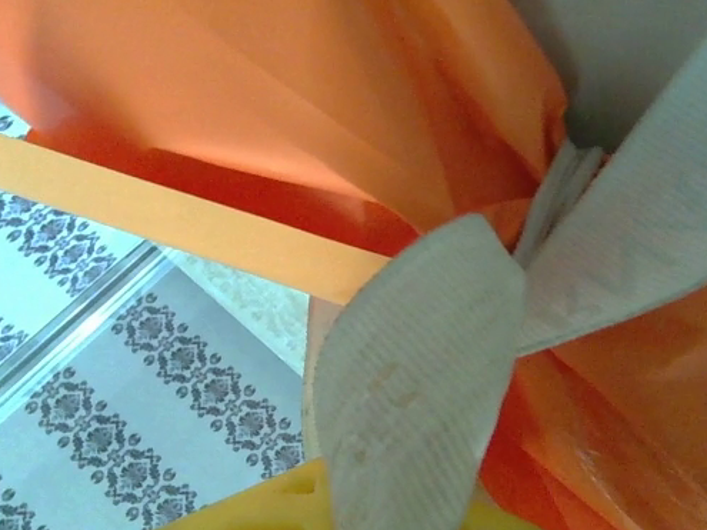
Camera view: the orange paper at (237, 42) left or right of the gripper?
left
